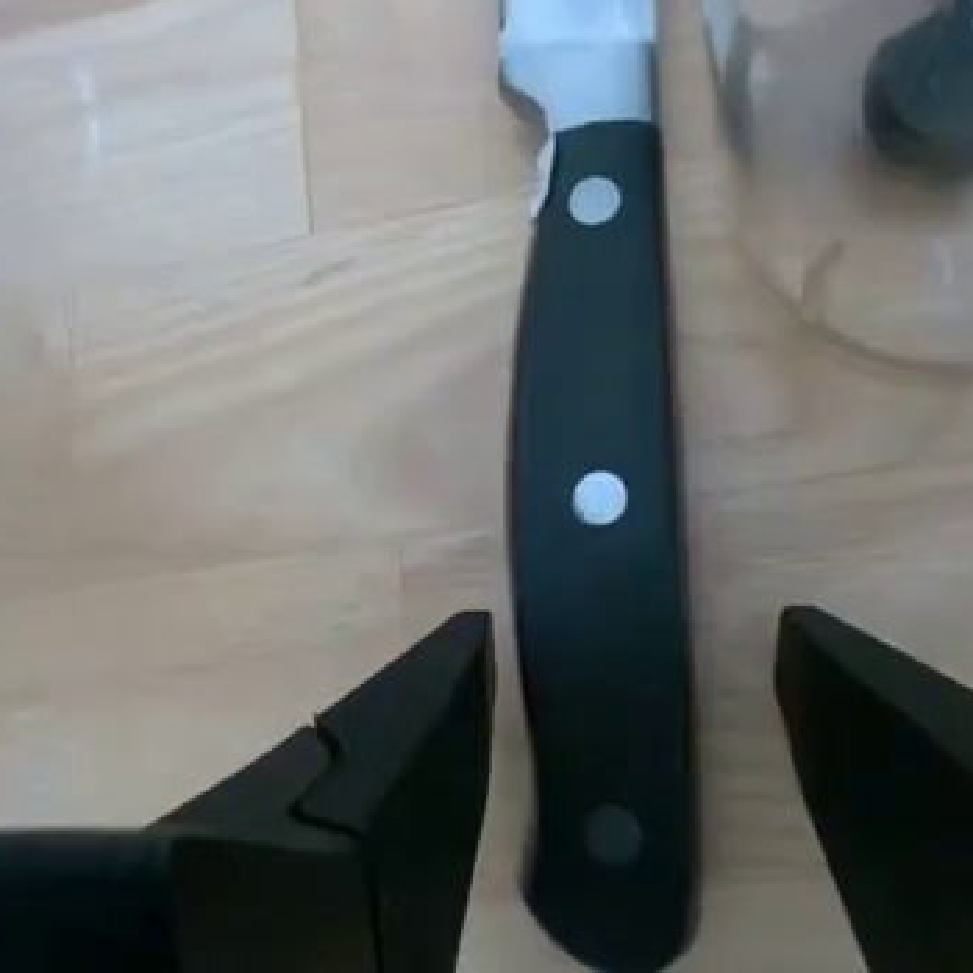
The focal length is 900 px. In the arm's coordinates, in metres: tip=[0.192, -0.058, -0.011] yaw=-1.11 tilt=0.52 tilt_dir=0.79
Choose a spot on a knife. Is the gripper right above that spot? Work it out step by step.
Knife: pixel (596, 626)
Spot straight below the gripper: (629, 639)
Offset right in the image: about -0.003 m
Offset up in the image: about 0.001 m
Image right, in the arm's axes = (cos(yaw), sin(yaw)) = (cos(-1.11), sin(-1.11)) = (0.445, -0.896)
Image up, in the arm's axes = (-sin(yaw), cos(yaw)) = (0.896, 0.445)
Move = offset right * image right + offset up * image up = -0.003 * (0.445, -0.896) + 0.001 * (0.896, 0.445) = (0.000, 0.003) m
Goal = tip + move = (0.192, -0.058) + (0.000, 0.003) = (0.192, -0.055) m
Distance to move = sqrt(0.000^2 + 0.003^2) = 0.003 m
Lined up (within 0.02 m)? 0.003 < 0.02, so yes
